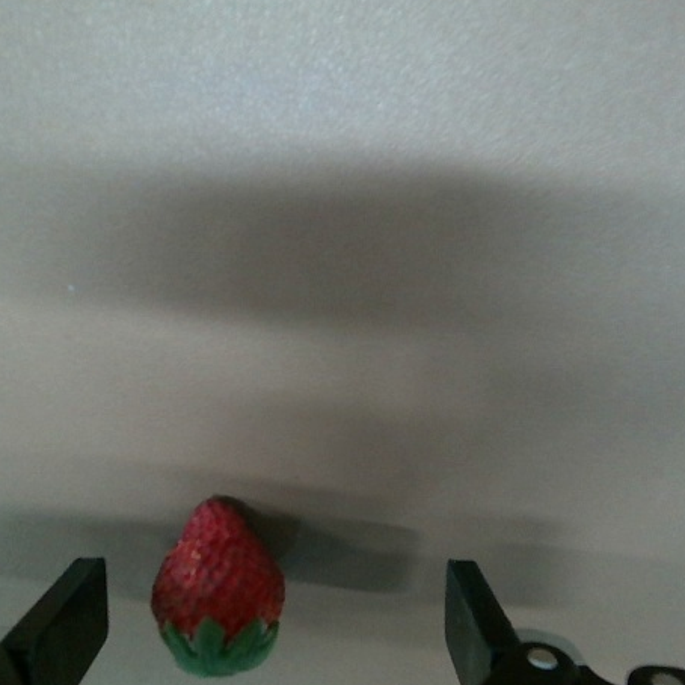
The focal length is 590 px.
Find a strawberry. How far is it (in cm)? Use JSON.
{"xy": [221, 587], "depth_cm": 13.4}
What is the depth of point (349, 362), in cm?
13.7
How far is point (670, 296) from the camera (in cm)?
12.8
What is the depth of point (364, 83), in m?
0.117
